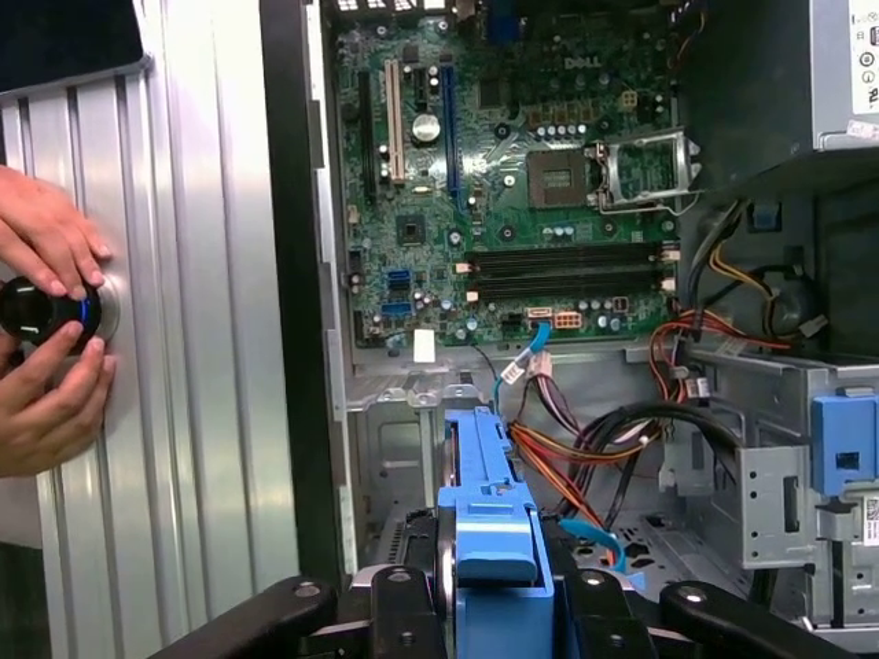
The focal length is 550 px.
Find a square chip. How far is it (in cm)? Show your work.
Position in the image: (556, 172)
Opposite edges: (555, 150), (558, 206)
Size in the image = sqrt((558 - 555)**2 + (206 - 150)**2) = 56 px
Actual size ~ 4.1 cm
Depth = focal length * actual size / size in the image = 550 * 4.1 / 56 = 40.3 cm
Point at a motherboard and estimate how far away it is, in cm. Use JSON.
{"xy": [486, 227], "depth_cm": 39.9}
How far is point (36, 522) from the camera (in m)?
0.44
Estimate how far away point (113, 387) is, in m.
0.43
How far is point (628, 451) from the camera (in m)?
0.35
